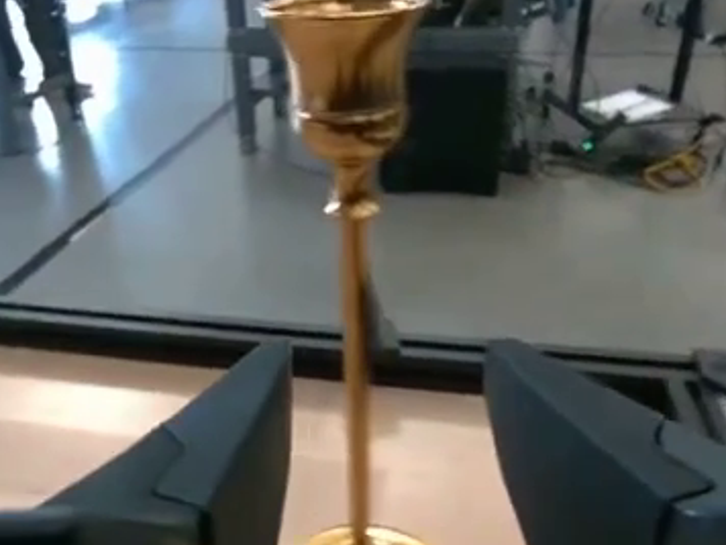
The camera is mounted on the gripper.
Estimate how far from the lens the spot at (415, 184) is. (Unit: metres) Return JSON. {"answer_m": 2.76}
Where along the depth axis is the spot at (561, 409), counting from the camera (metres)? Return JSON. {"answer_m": 0.08}
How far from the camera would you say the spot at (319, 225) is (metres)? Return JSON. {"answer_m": 2.49}
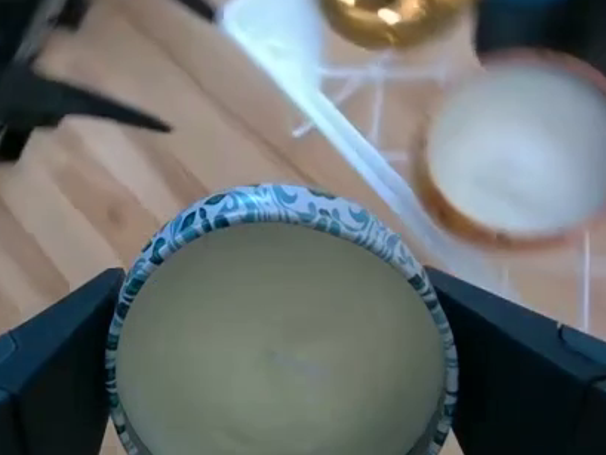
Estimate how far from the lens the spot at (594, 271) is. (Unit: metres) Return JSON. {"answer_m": 0.32}
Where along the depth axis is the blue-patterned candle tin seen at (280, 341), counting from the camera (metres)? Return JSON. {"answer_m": 0.09}
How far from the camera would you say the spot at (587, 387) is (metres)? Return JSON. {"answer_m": 0.07}
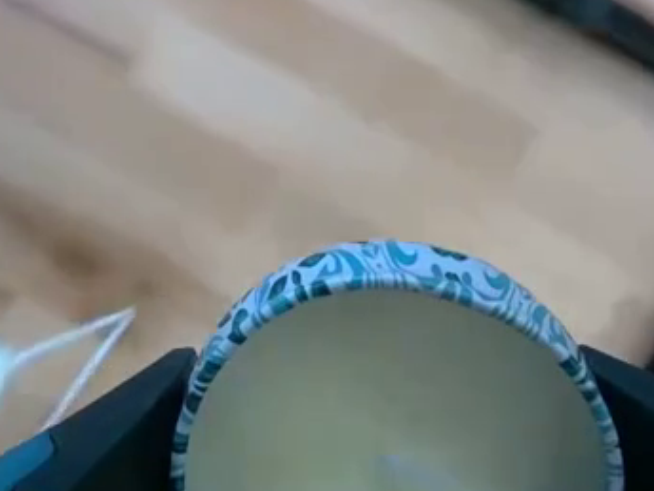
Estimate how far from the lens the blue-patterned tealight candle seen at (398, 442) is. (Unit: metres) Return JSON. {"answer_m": 0.08}
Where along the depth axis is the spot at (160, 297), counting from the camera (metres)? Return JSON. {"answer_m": 0.34}
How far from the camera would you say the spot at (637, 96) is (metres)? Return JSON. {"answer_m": 0.34}
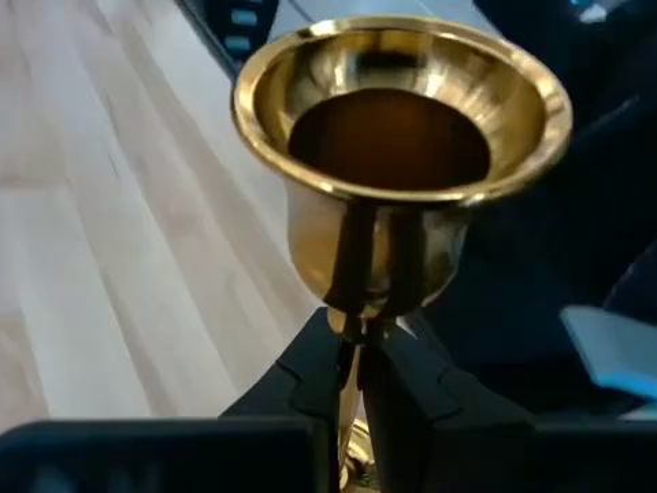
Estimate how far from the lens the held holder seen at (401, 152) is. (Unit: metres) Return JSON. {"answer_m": 0.09}
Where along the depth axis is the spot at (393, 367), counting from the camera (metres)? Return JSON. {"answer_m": 0.07}
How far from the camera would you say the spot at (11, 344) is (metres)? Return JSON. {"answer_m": 0.22}
